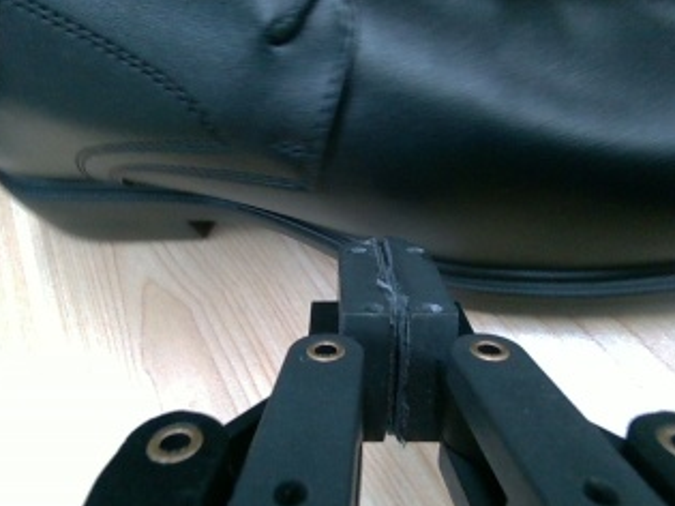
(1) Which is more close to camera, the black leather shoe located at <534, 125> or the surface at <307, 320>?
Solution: black leather shoe located at <534, 125>
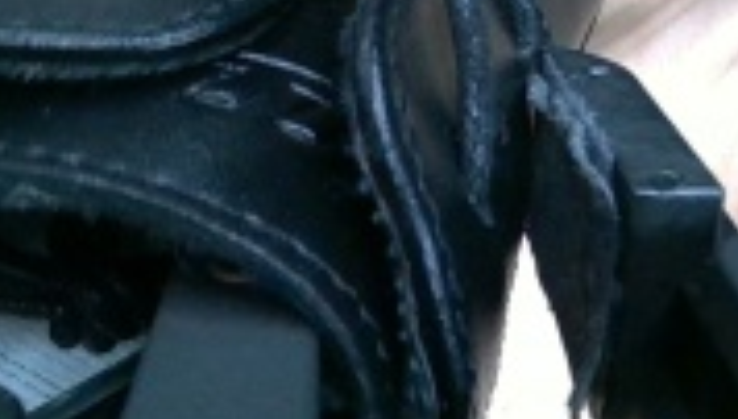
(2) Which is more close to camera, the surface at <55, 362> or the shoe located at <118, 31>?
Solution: shoe located at <118, 31>
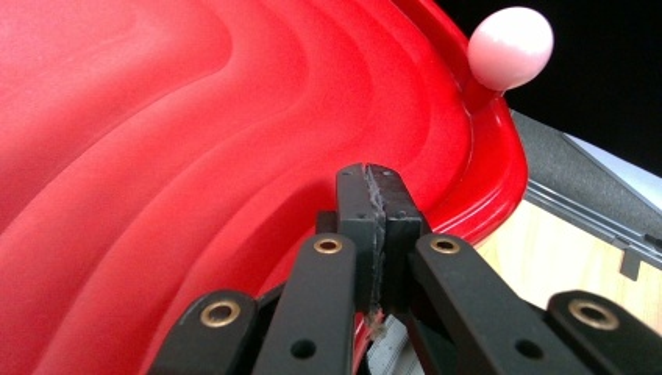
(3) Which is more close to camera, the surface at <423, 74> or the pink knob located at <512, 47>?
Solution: pink knob located at <512, 47>
